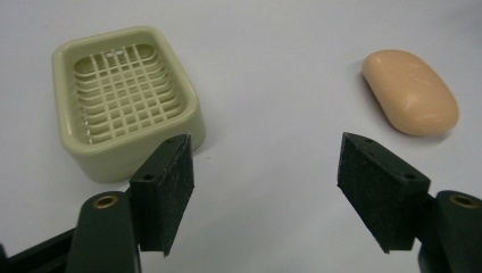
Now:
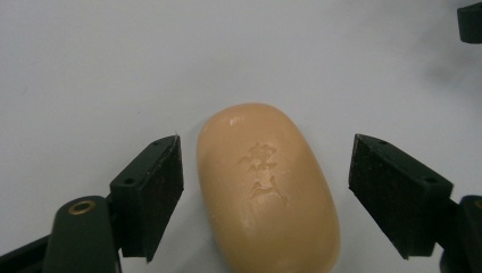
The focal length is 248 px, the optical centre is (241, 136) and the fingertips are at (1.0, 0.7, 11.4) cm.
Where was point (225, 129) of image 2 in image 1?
[376, 65]
